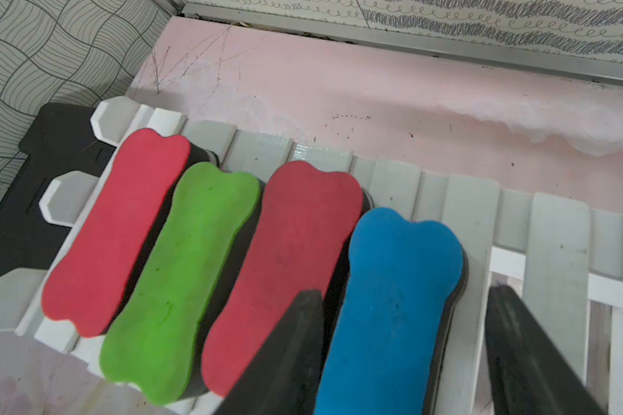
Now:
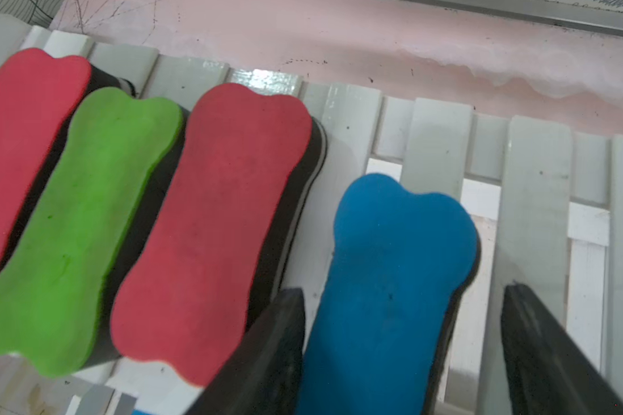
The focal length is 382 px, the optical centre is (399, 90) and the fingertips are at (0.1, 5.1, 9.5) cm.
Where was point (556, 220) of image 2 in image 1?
[576, 291]
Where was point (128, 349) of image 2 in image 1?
[213, 385]
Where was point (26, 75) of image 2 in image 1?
[141, 150]
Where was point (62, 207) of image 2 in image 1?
[167, 262]
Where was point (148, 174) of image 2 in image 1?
[233, 237]
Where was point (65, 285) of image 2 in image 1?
[168, 327]
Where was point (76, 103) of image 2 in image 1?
[179, 174]
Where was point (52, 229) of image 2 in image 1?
[159, 279]
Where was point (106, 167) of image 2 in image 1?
[201, 229]
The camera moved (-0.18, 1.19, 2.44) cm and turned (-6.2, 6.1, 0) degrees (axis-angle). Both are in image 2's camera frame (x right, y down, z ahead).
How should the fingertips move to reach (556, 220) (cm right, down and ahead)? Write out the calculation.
Match in image 1: (576, 291)
Lens distortion: small
With the camera's turn undone = (576, 291) rotated by (6.2, -6.1, 0) degrees = (522, 234)
Disparity in x = 522 − 556 = -34 px
Pixels from centre = 522 − 399 = 123 px
Depth = (focal length × move right − pixels from centre × move ahead) ÷ disparity = (382 × (-0.18) − 123 × 2.44) ÷ (-34) = (-68.76 − 300.12) ÷ (-34) = -368.88 ÷ (-34) = 10.8 cm
Right of the camera ≈ 4.5 cm
Down from the camera ≈ 3.5 cm
Offset = (right, down, depth) − fingertips = (4.5, 3.5, 10.8) − (0.1, 5.1, 9.5) = (4.4, -1.6, 1.3) cm
If I closed now, would that point be between the fingertips? no
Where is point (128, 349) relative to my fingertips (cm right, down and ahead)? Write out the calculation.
Match in image 1: (213, 385)
Lens distortion: small
With the camera's turn undone = (213, 385) rotated by (6.2, -6.1, 0) degrees = (176, 338)
Disparity in x = 176 − 128 = 48 px
Pixels from centre = 176 − 399 = -223 px
Depth = (focal length × move right − pixels from centre × move ahead) ÷ disparity = (382 × (-0.18) − (-223) × 2.44) ÷ 48 = (-68.76 − (-544.12)) ÷ 48 = 475.36 ÷ 48 = 9.9 cm
Right of the camera ≈ -7.0 cm
Down from the camera ≈ 6.3 cm
Offset = (right, down, depth) − fingertips = (-7.0, 6.3, 9.9) − (0.1, 5.1, 9.5) = (-7.1, 1.2, 0.4) cm
If I closed now, would that point be between the fingertips? no
